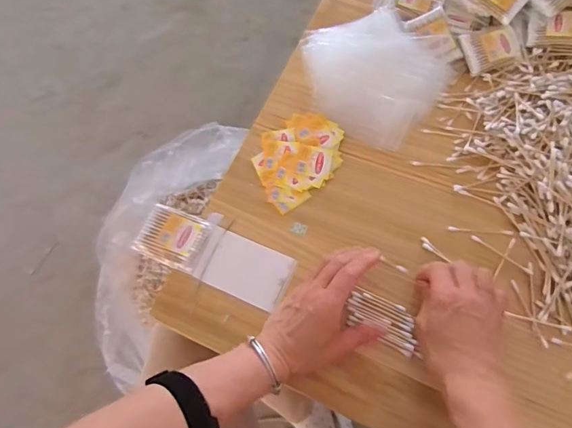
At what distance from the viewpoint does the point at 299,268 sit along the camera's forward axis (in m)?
0.478

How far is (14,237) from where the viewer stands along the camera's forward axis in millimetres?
1118

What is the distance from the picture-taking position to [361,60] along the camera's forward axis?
50.5 cm

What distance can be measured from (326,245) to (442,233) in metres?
0.131

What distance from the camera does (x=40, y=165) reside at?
111.2cm

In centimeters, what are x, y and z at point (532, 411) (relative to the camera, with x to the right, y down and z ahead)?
(23.1, 18.2, 39.9)

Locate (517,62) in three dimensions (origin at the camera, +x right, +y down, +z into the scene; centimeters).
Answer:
(29.8, -19.6, 50.9)

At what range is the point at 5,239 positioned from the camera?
111.2cm

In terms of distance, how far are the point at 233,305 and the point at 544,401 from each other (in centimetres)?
32.0

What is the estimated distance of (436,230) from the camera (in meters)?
0.473

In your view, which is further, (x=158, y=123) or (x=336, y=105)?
(x=158, y=123)

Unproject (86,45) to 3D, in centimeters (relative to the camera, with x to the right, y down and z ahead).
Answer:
(-65.0, -55.5, 136.4)

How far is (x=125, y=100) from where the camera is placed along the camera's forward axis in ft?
3.768

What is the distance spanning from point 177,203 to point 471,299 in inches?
28.41

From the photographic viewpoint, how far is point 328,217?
0.490 meters

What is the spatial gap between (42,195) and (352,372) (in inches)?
39.44

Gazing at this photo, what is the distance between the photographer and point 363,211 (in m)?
0.489

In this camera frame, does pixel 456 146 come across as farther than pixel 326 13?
No

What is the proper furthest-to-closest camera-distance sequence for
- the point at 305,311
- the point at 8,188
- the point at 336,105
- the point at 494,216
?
the point at 8,188
the point at 336,105
the point at 494,216
the point at 305,311

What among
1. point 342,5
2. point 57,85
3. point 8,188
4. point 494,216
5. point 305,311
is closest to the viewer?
point 305,311

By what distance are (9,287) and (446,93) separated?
1120 millimetres

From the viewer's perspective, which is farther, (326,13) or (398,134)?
(326,13)

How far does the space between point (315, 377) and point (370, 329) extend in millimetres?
69
